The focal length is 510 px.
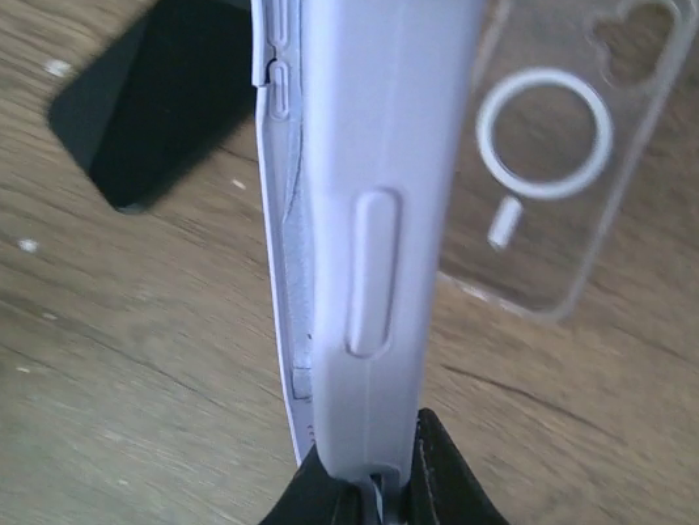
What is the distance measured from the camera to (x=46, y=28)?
0.25 meters

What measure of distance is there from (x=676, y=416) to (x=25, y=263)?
29.8cm

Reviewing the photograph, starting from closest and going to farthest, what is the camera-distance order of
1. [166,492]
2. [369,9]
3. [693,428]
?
[369,9], [693,428], [166,492]

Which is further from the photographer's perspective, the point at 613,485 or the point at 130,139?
the point at 130,139

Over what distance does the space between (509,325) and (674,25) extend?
0.482ft

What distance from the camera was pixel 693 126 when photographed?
0.21 meters

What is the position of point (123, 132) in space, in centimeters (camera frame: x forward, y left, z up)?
(23.4, 10.2, 5.9)

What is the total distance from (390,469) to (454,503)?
0.046ft

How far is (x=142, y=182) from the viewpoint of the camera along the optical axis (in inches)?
9.16

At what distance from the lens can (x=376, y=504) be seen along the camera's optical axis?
7.4cm

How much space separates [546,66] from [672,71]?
0.05m

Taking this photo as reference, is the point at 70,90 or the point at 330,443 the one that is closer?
the point at 330,443

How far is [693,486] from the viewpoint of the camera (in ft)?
0.66

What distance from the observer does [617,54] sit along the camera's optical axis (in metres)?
0.21

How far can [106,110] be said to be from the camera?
236 millimetres

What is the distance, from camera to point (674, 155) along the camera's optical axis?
0.679 ft

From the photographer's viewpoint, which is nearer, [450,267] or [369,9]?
[369,9]

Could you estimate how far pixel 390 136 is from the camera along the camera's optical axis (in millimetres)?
48

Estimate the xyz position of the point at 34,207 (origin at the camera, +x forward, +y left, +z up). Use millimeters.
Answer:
(247, 149, 26)

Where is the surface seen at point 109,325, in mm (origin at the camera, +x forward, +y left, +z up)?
(240, 110, -29)

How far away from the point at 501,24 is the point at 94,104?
0.614ft

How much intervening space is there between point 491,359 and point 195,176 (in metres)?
0.15

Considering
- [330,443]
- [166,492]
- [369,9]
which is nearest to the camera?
[369,9]
